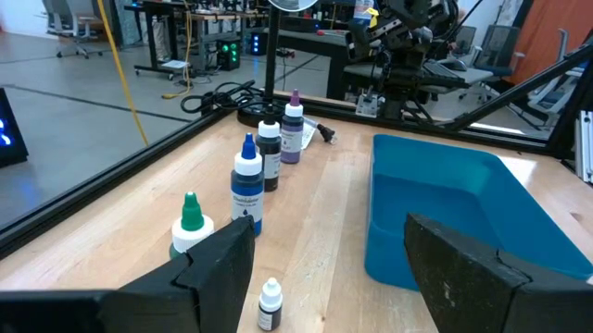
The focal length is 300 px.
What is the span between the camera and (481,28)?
3.538 metres

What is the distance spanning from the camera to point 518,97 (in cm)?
63.1

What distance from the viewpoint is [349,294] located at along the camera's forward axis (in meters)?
0.294

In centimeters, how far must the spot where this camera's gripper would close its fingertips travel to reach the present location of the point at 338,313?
20.1

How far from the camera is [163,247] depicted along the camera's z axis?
0.322 meters

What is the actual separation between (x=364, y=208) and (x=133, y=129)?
2339 mm

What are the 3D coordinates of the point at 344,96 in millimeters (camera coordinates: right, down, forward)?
(162, -263, 1079)

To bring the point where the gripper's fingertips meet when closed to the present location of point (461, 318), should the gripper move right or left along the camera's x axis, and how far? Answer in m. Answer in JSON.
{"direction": "right", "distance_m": 0.031}

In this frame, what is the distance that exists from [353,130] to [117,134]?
2076 mm

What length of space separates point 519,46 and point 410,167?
4059 millimetres

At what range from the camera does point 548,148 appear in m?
0.660

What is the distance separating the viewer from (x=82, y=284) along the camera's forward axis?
0.888ft

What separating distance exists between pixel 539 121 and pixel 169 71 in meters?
3.990

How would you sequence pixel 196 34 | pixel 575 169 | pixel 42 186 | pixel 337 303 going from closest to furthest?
1. pixel 337 303
2. pixel 575 169
3. pixel 42 186
4. pixel 196 34

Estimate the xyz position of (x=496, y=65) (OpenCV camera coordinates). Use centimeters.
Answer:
(233.7, -124.1, 352.1)

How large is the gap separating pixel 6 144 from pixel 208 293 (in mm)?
2311

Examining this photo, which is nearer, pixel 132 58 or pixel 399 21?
pixel 399 21

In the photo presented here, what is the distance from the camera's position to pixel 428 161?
0.489 metres

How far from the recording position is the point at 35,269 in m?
0.278

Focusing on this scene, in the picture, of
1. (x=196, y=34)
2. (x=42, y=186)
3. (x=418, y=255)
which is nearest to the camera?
(x=418, y=255)

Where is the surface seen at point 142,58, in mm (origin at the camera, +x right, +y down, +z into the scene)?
(-2023, -1433, 3838)

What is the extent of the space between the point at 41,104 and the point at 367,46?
10.013ft

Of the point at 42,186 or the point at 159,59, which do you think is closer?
the point at 42,186

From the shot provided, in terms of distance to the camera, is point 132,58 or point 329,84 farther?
point 132,58

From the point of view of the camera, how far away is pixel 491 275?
0.210ft

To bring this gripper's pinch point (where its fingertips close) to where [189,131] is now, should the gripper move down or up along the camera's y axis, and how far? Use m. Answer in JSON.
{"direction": "up", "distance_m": 0.090}

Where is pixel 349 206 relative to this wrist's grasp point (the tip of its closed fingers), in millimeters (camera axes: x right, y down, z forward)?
(61, 33, 315)
